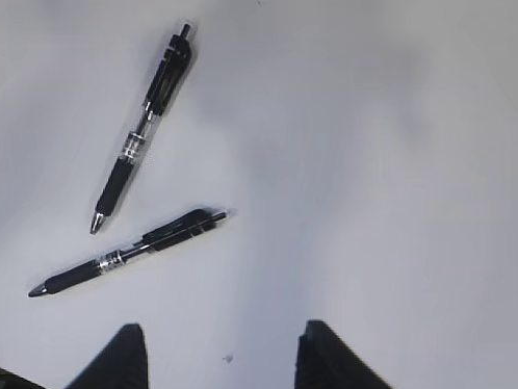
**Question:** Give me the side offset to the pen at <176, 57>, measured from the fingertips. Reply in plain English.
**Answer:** For the pen at <176, 57>: 22 millimetres left.

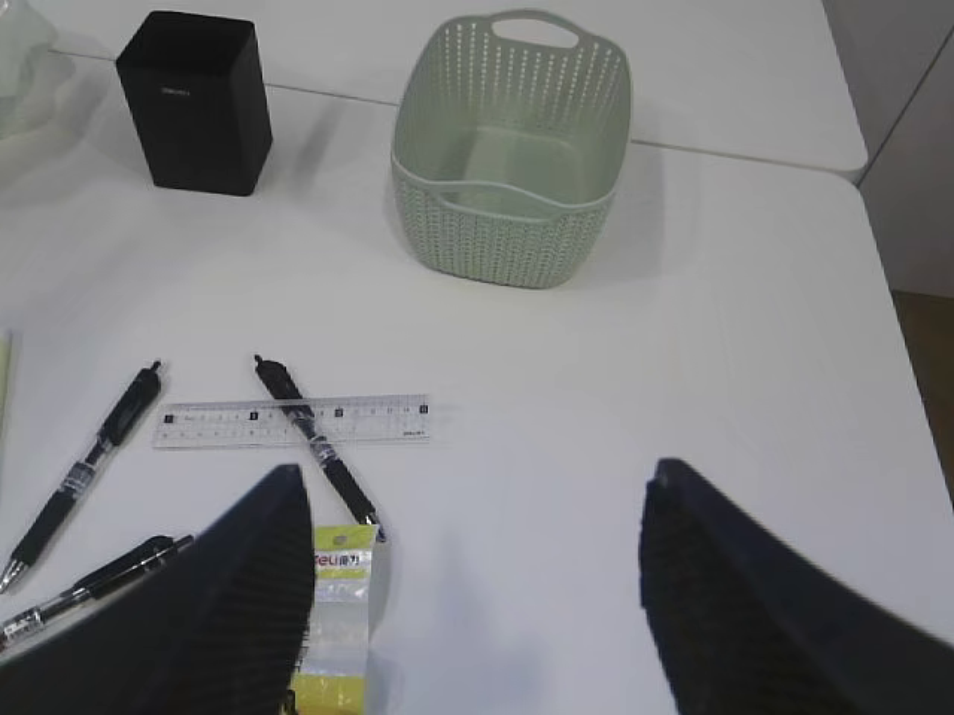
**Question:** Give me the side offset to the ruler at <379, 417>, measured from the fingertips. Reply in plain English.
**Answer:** For the ruler: 52 millimetres left.

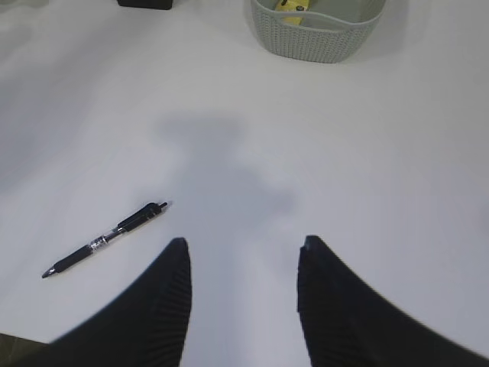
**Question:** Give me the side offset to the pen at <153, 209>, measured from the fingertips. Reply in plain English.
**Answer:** For the pen: 94 millimetres left.

